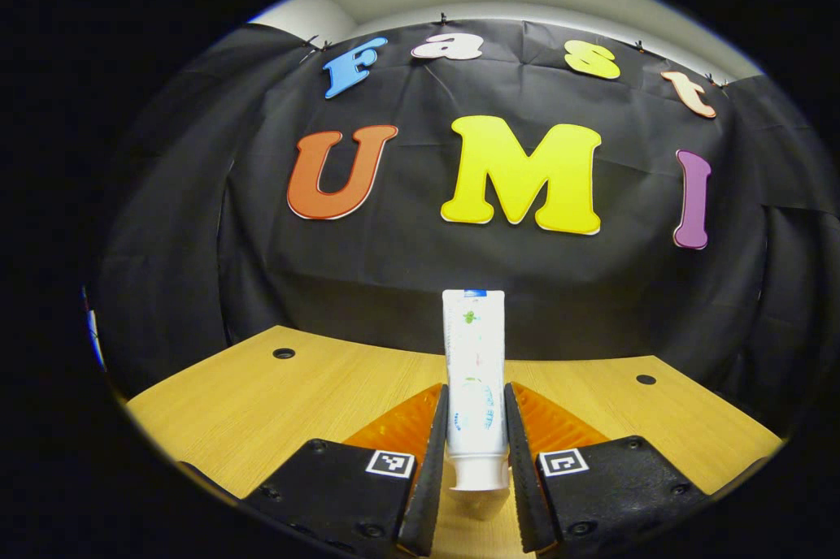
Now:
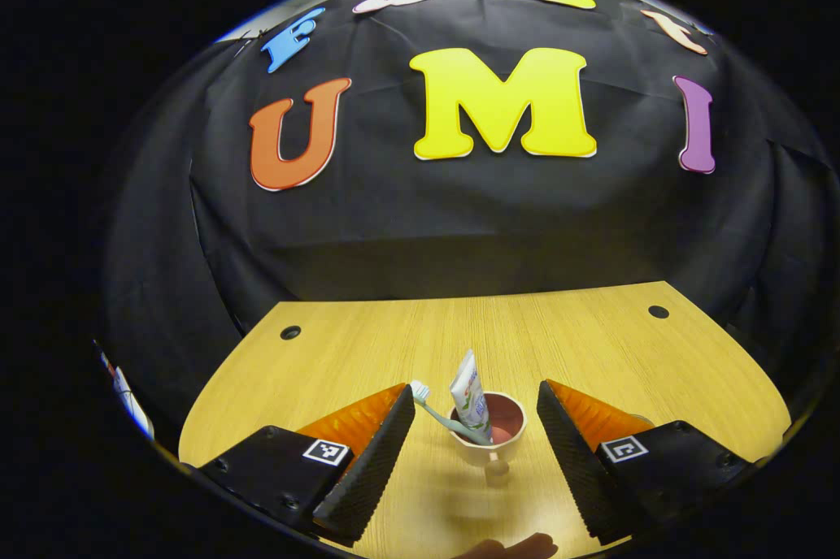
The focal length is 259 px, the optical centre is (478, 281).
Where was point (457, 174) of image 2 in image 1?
[475, 238]
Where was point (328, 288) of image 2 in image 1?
[331, 323]
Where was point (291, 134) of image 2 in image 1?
[334, 168]
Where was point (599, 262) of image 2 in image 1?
[592, 332]
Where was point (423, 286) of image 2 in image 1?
[423, 338]
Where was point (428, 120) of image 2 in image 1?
[458, 184]
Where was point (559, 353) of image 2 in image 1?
hidden
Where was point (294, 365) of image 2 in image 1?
[283, 381]
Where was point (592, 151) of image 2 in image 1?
[595, 229]
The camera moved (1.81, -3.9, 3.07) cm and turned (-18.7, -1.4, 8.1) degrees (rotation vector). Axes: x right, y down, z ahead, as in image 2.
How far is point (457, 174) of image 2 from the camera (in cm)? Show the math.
In image 1: (475, 238)
Lens distortion: too large to triangulate
Depth by eye: about 42.4 cm
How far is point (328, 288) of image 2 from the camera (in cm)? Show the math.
In image 1: (331, 323)
Lens distortion: too large to triangulate
Depth by eye: about 53.4 cm
